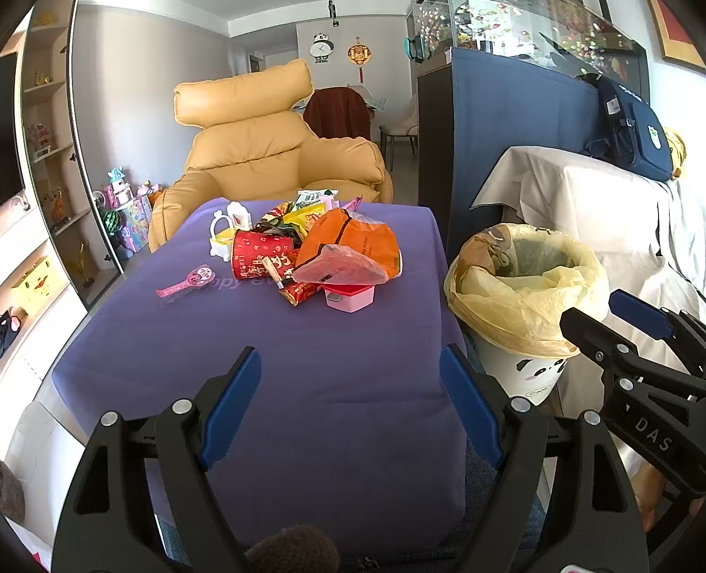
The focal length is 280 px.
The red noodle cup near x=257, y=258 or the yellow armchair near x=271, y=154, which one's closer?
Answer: red noodle cup
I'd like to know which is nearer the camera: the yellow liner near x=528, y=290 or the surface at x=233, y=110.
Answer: yellow liner near x=528, y=290
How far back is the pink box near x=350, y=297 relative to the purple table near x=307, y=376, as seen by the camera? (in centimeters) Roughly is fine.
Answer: 6
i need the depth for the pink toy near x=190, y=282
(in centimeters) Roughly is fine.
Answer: 37
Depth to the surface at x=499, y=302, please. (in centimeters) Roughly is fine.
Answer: 31
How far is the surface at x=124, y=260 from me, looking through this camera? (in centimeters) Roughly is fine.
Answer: 164
